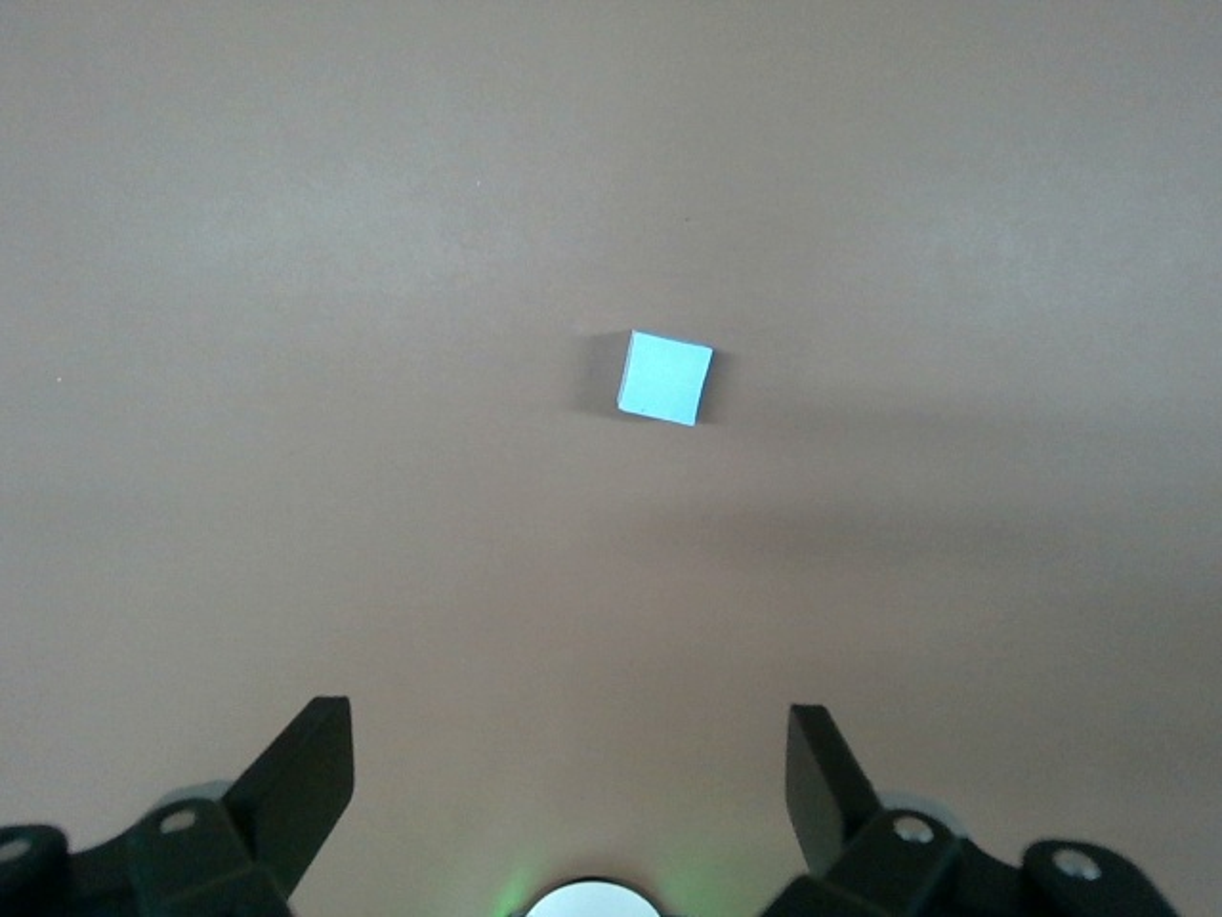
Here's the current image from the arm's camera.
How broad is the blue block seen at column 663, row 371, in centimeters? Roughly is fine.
6 cm
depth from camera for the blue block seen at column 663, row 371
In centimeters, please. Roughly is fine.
56 cm
